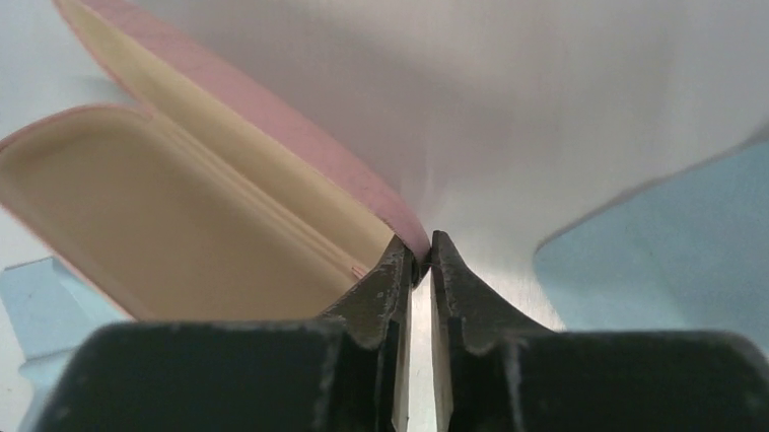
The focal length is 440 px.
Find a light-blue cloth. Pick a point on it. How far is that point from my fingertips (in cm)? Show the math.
Where the fingertips would meet: pixel (422, 239), depth ≈ 14.9 cm
Light-blue cloth: pixel (720, 254), depth ≈ 14.4 cm
Forward = object depth - fingertip depth = 14.4 - 14.9 = -0.5 cm
Right of the fingertips ≈ 10.0 cm
Down from the fingertips ≈ 0.5 cm
Total distance = sqrt(forward^2 + right^2 + down^2) = sqrt((-0.5)^2 + 10.0^2 + 0.5^2) = 10.0 cm
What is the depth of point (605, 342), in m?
0.03
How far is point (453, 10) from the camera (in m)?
0.15
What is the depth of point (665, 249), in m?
0.15
